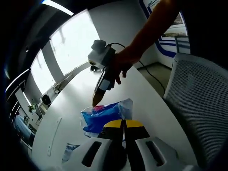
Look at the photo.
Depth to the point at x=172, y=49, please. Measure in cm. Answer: 122 centimeters
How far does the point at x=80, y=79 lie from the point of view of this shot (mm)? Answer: 953 millimeters
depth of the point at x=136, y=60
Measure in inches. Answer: 9 inches
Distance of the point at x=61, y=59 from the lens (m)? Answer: 1.91 meters
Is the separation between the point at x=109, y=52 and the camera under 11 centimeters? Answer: no
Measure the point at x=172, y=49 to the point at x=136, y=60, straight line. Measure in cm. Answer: 165 centimeters
